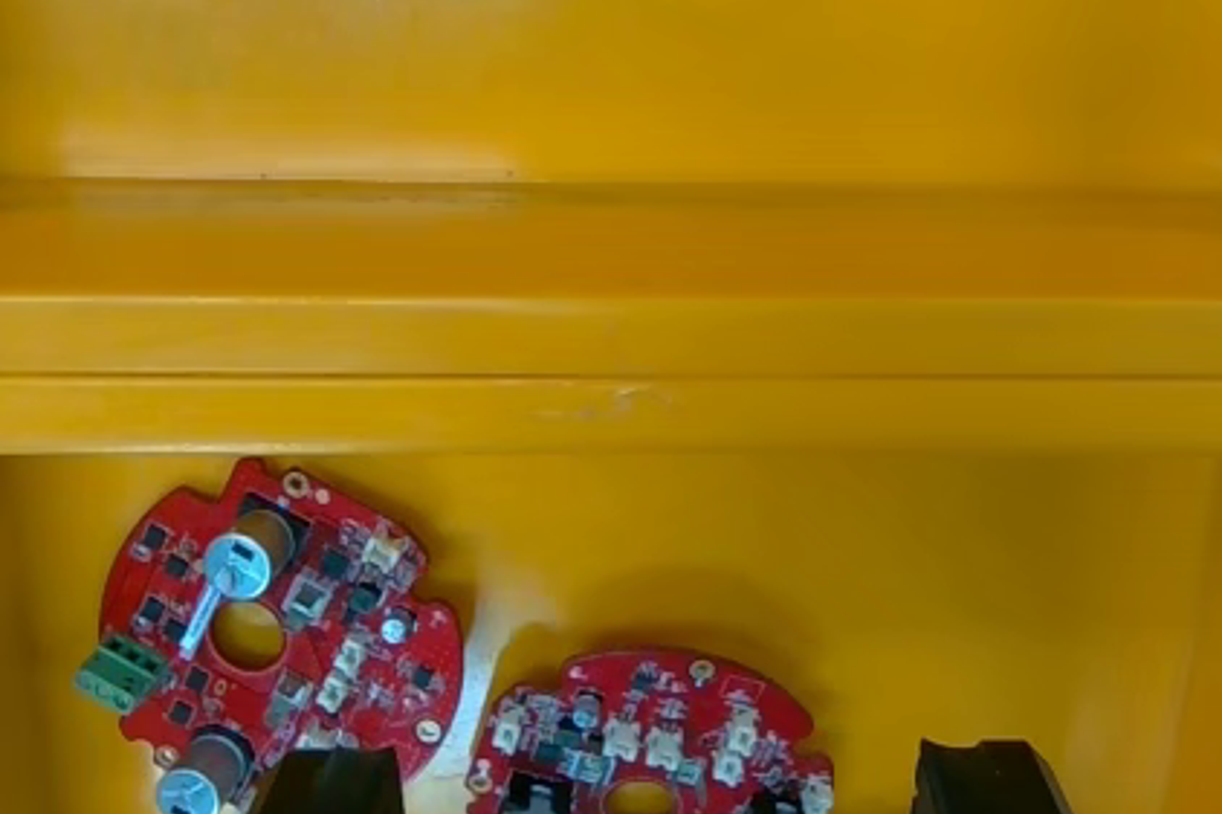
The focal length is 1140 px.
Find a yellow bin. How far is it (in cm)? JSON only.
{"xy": [1029, 256], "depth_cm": 22.6}
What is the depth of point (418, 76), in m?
0.250
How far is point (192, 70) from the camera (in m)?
0.247
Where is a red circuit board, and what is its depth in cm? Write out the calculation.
Location: (710, 740)
Edge pixels: (470, 773), (832, 773)
Apparent size = 832 - 470 = 362 px
Real size ~ 9.3 cm
Distance = focal length * real size / apparent size = 1140 * 9.3 / 362 = 29.3 cm
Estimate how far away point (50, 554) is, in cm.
27.7
